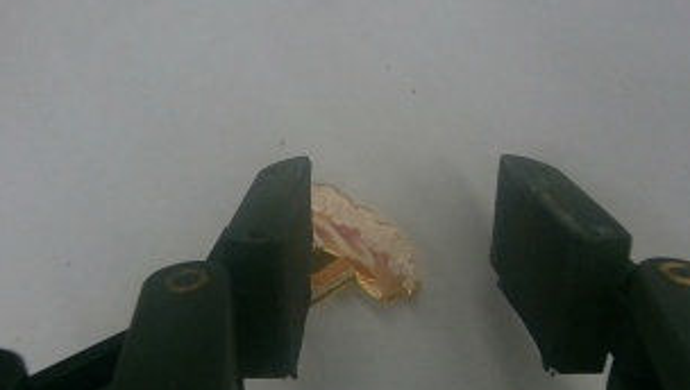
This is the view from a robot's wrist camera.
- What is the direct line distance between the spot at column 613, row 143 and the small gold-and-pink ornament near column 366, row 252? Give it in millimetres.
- About 67 millimetres, straight-line.
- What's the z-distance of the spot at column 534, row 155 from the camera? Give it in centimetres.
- The depth is 12.2 centimetres.
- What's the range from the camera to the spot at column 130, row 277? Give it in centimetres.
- 13.4 centimetres.
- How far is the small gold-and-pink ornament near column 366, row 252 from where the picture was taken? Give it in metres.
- 0.118 metres.
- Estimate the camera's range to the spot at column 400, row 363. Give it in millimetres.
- Roughly 116 millimetres.
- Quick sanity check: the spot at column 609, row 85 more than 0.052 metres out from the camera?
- Yes.
